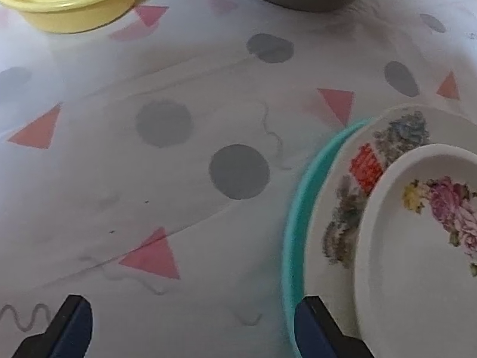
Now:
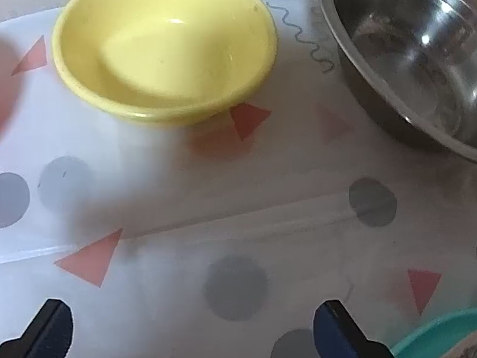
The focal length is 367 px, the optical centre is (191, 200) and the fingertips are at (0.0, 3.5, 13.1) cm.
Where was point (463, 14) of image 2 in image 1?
out of view
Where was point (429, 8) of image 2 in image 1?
out of view
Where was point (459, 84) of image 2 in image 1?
out of view
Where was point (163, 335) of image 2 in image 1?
[108, 172]
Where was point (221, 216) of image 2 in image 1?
[140, 75]
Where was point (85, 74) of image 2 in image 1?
out of view
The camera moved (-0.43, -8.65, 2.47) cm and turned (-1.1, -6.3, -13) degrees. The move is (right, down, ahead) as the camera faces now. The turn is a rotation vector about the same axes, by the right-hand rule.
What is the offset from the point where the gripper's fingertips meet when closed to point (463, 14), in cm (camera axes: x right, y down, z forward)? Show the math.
Match in image 1: out of view, so can't triangulate
Estimated depth ≈ 18.4 cm
Right of the camera ≈ 19.5 cm
Down from the camera ≈ -13.4 cm
Offset = (right, down, depth) - fingertips = (19.5, -13.4, 18.4) - (0.0, 3.5, 13.1) = (19.5, -16.9, 5.3) cm
Would closing now pinch that exact spot? no
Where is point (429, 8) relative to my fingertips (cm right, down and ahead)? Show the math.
Match in image 1: out of view, so can't triangulate
Estimated depth ≈ 19.7 cm
Right of the camera ≈ 17.2 cm
Down from the camera ≈ -13.9 cm
Offset = (right, down, depth) - fingertips = (17.2, -13.9, 19.7) - (0.0, 3.5, 13.1) = (17.2, -17.4, 6.6) cm
Would closing now pinch that exact spot? no
